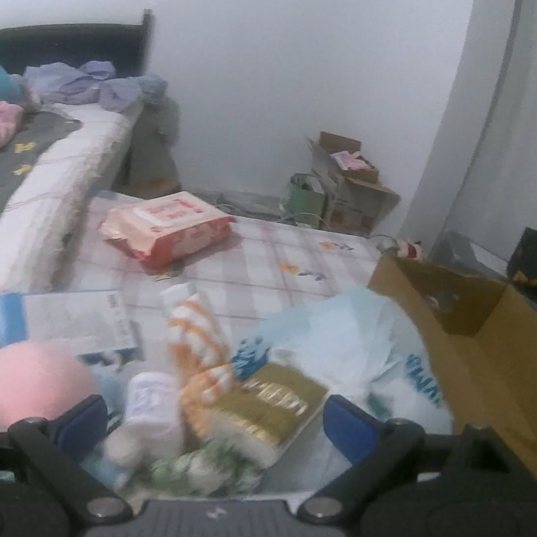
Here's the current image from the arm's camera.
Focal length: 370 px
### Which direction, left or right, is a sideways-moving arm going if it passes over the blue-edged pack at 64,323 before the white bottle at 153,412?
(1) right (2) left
1

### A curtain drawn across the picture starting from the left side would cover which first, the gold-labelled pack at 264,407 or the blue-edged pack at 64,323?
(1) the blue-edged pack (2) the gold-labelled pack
1

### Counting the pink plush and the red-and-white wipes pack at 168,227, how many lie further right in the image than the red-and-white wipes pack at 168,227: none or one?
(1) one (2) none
2

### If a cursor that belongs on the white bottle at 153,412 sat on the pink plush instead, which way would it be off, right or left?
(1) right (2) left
2

